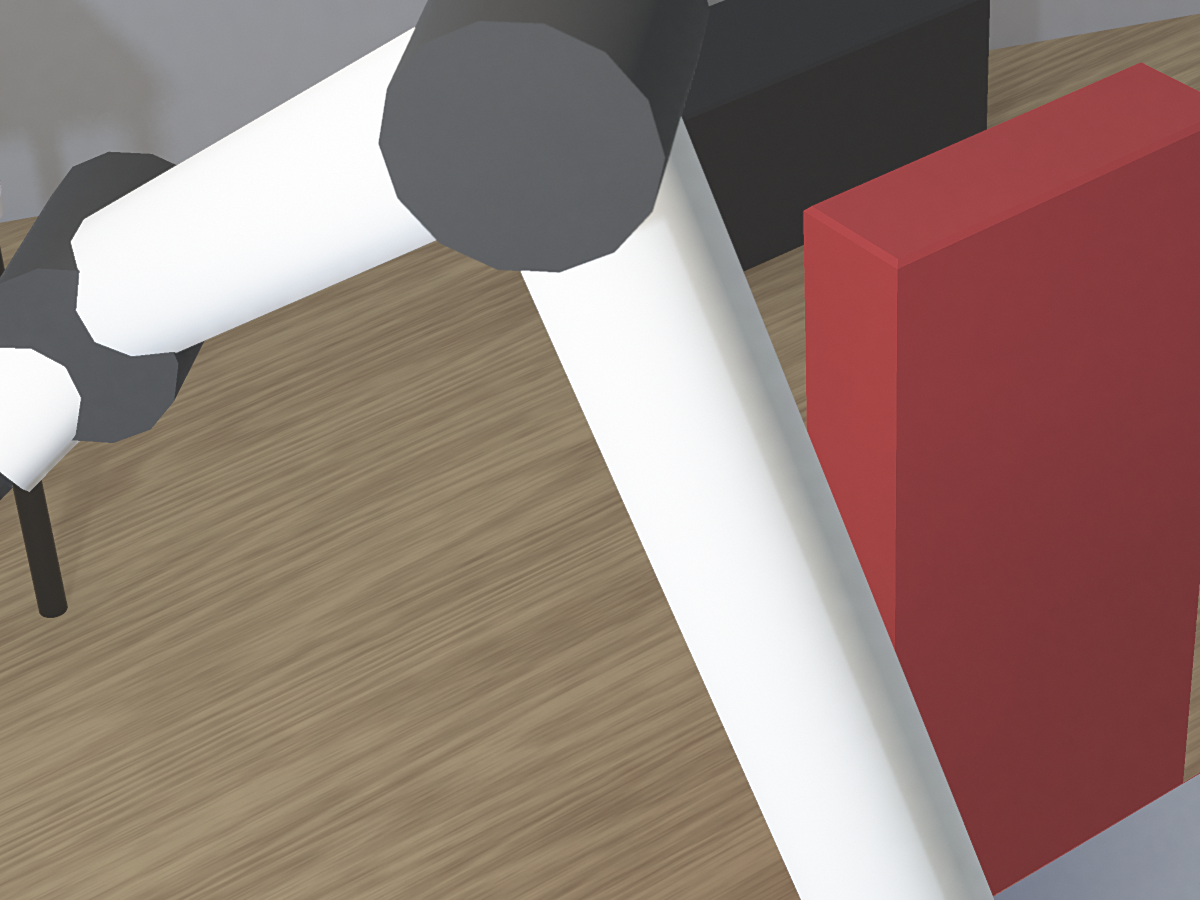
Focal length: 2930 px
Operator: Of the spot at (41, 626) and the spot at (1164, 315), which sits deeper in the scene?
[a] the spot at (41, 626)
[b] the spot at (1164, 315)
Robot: a
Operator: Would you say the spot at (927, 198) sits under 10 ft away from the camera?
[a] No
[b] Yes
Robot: b
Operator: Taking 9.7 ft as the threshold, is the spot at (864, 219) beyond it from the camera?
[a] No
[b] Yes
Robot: a
